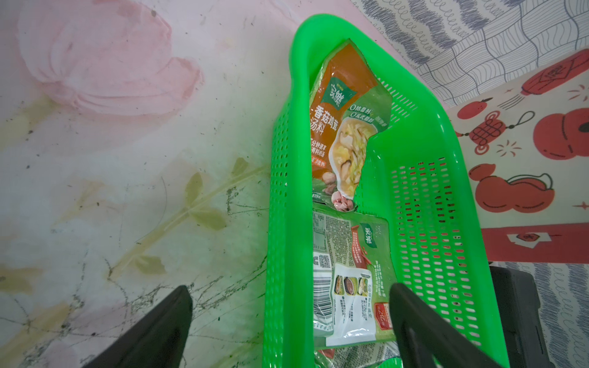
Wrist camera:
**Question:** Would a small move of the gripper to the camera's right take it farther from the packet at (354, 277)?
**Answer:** no

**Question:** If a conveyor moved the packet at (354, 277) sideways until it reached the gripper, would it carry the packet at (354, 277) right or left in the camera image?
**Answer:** left

